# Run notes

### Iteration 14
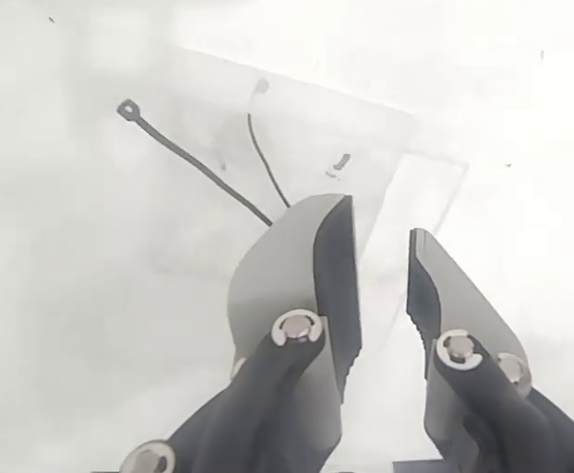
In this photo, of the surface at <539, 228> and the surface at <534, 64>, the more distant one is the surface at <539, 228>.
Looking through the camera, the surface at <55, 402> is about 22.4 cm away.
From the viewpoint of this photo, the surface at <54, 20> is 14.2 cm away.
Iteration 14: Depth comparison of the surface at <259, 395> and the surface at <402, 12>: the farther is the surface at <402, 12>.
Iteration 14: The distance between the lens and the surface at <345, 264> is 11.6 cm.

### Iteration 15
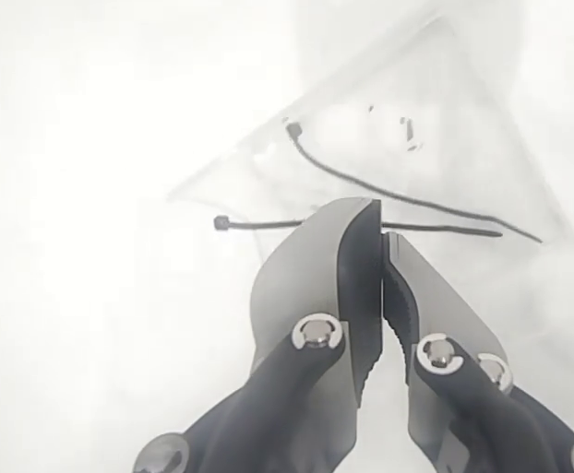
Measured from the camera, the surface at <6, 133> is 20.4 cm away.
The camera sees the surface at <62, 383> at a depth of 26.7 cm.
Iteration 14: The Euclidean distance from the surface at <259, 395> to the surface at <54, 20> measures 12.7 cm.
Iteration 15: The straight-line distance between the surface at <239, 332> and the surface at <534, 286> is 12.9 cm.
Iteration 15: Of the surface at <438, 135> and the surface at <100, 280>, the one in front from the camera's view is the surface at <438, 135>.
